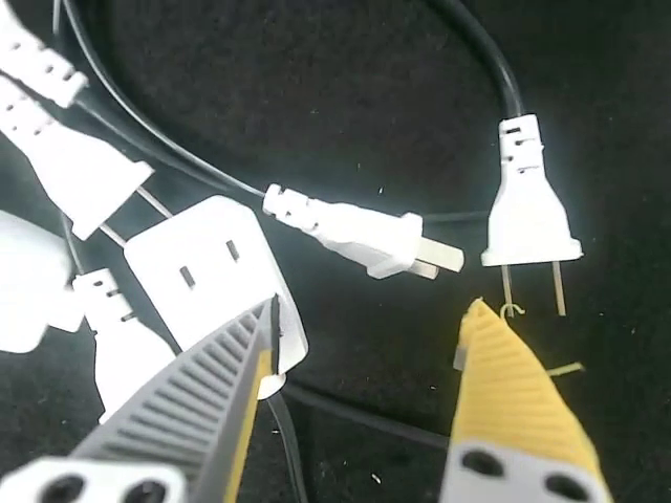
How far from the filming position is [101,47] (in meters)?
0.126

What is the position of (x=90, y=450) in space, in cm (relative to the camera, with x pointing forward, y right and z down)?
(7.9, -3.9, 3.4)

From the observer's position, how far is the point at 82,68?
0.417 feet

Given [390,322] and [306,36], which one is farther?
[390,322]

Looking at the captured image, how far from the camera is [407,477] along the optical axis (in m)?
0.167

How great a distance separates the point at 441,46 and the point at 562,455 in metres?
0.102

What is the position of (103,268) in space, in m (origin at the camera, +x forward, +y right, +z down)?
(0.140, -0.065, 0.007)

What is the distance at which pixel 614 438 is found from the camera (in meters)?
0.167

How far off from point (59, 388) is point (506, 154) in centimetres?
15.4

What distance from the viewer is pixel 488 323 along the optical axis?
120 mm

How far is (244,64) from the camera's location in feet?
0.422

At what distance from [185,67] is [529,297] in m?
0.122

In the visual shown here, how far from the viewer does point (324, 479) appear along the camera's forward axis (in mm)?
166

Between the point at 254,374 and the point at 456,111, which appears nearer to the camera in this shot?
the point at 254,374

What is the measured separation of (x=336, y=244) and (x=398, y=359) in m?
0.047

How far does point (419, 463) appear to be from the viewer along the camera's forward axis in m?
0.166

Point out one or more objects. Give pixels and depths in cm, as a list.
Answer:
- white outlet socket (211, 272): 13.6 cm
- white two-prong plug (362, 234): 13.4 cm

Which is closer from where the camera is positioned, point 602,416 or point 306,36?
point 306,36
